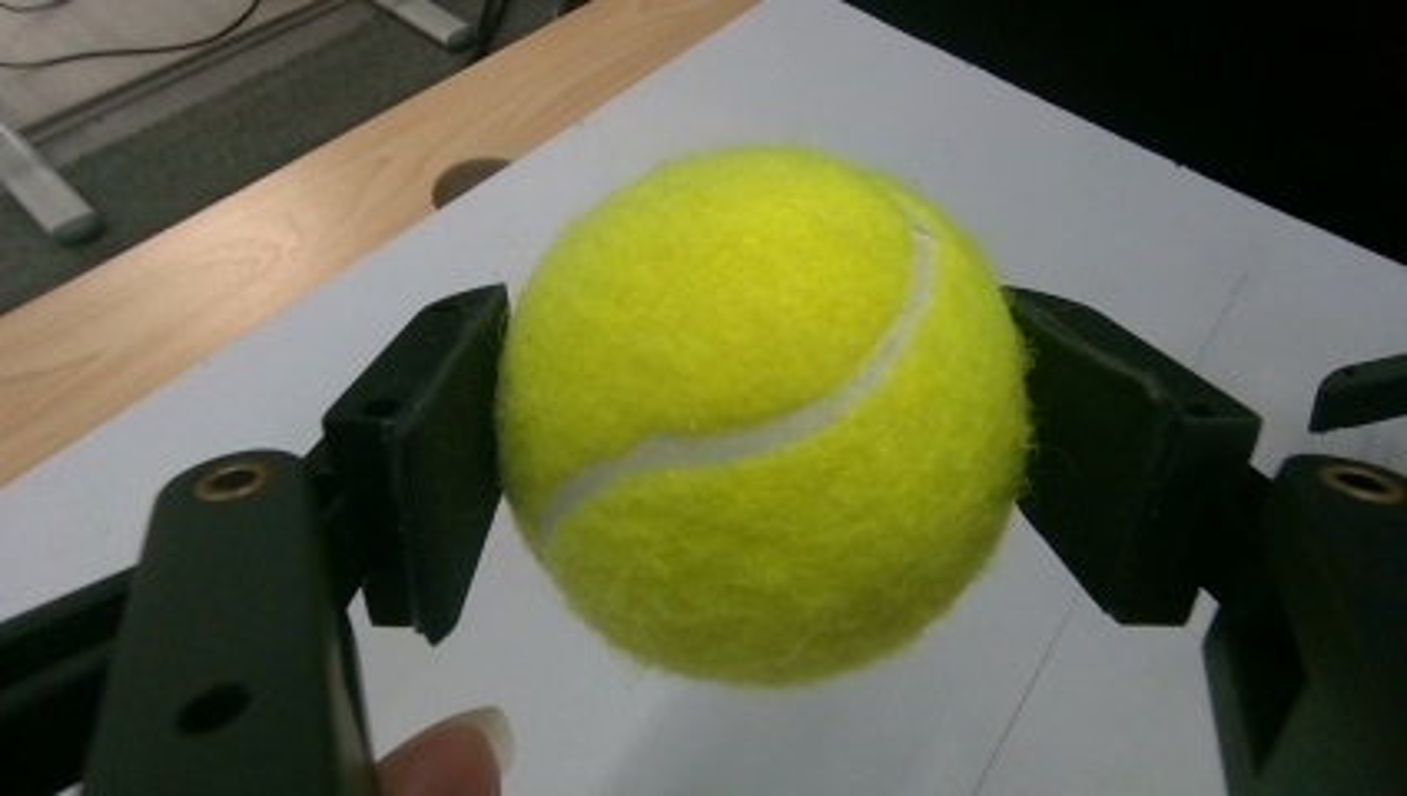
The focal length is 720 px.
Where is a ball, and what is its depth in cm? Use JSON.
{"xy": [761, 409], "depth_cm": 7.6}
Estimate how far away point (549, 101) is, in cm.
41.0
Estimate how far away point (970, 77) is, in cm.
41.5
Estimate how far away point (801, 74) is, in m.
0.404
